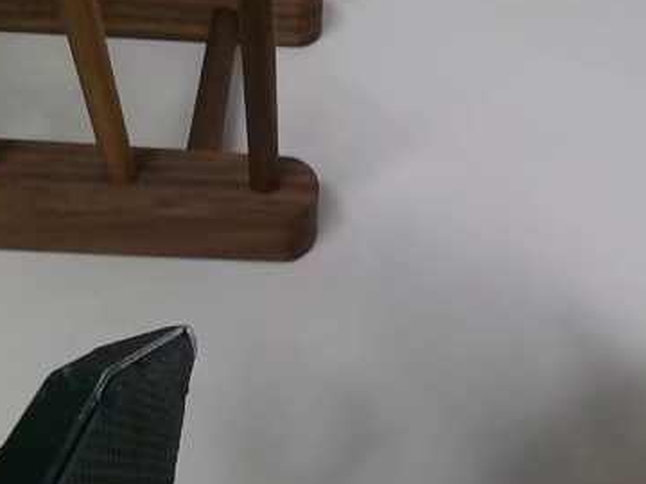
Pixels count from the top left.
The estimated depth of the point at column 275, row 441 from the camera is 160 mm.
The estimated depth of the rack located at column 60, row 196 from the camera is 189 mm.
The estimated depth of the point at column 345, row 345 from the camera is 179 mm.
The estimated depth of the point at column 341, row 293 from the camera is 190 mm.
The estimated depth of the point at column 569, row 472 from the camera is 156 mm.
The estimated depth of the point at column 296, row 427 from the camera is 163 mm.
